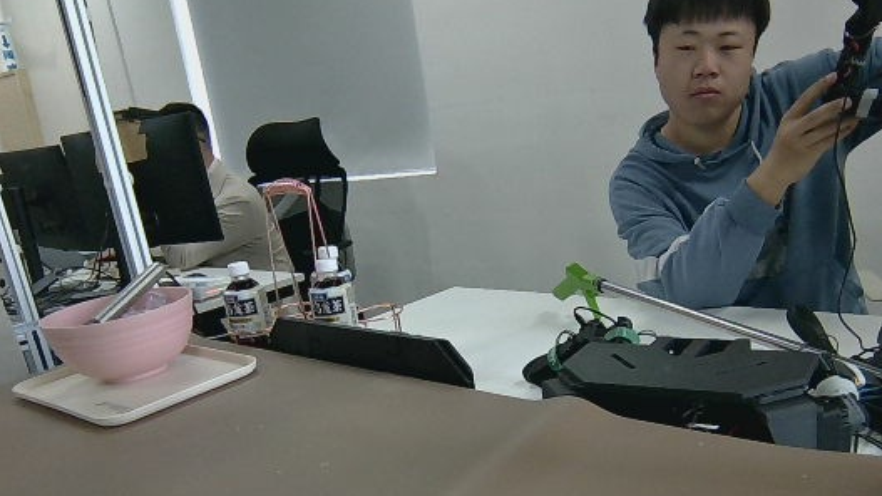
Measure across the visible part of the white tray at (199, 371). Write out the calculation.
Physical size ≈ 26.6 cm
Edges: (41, 404), (252, 368)
Size in the image = √((252 − 41)² + (404 − 368)²) = 214 px
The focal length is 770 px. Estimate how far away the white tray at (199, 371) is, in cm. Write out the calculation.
Distance from the camera = focal length × physical size / size in the image = 770 × 26.6 / 214 = 95.7 cm
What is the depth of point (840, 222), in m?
1.457
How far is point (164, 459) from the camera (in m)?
0.777
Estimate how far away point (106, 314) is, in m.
1.072
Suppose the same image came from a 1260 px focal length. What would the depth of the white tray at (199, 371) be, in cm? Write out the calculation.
Distance from the camera = focal length × physical size / size in the image = 1260 × 26.6 / 214 = 156.6 cm
